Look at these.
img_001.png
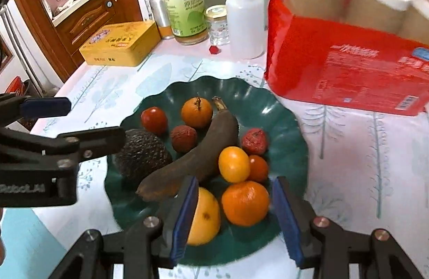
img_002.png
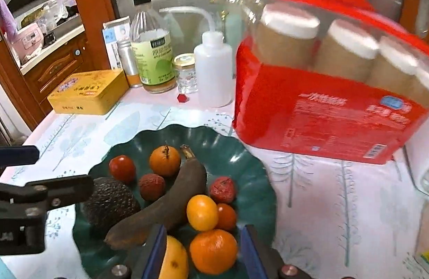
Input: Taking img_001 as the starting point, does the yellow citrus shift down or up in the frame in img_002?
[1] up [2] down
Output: 2
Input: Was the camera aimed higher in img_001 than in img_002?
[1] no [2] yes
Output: 1
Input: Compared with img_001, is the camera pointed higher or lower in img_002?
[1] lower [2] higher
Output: 2
